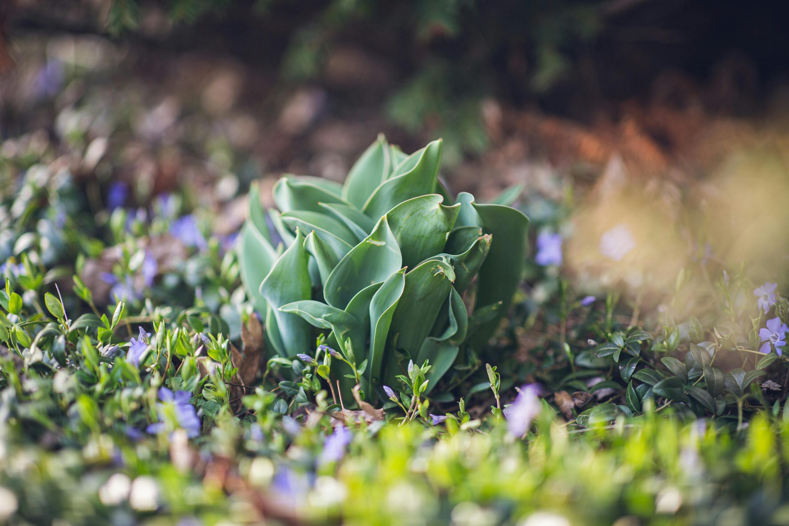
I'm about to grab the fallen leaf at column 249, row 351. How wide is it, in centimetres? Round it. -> Best guess: 2 cm.
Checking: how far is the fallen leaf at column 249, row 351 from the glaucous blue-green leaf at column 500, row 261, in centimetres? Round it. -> roughly 19 cm
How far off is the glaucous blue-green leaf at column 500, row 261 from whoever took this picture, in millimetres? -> Around 405 mm.
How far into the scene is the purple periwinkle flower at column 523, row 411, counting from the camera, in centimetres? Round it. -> Close to 29 cm.
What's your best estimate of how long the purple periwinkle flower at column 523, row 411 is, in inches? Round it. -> 1 in or so.
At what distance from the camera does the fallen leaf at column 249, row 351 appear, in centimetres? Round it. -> Looks like 40 cm.
